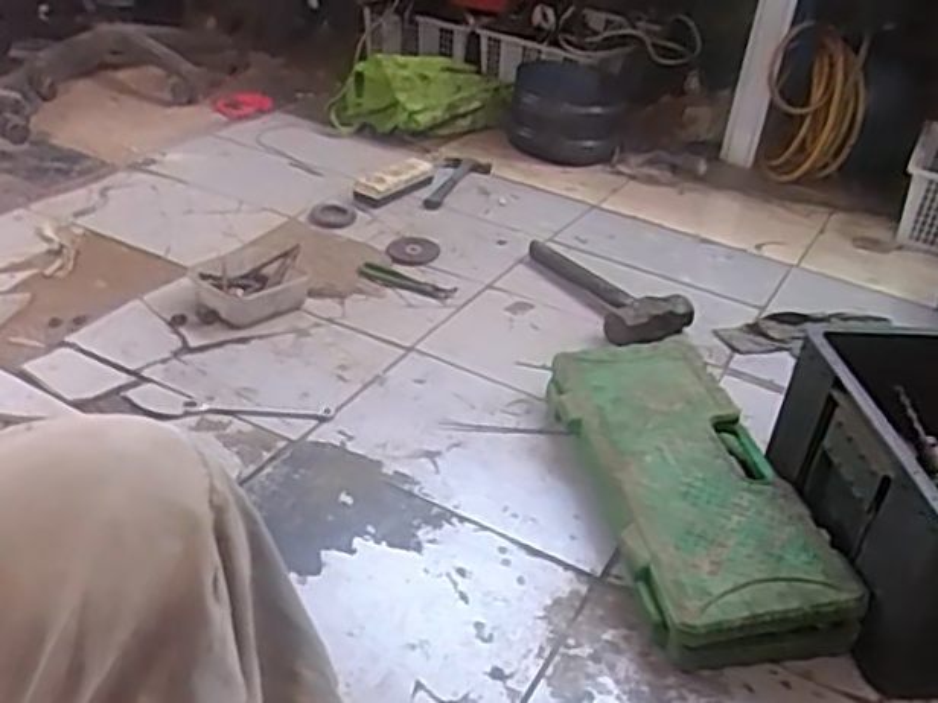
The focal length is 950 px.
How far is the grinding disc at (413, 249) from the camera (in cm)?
164.4
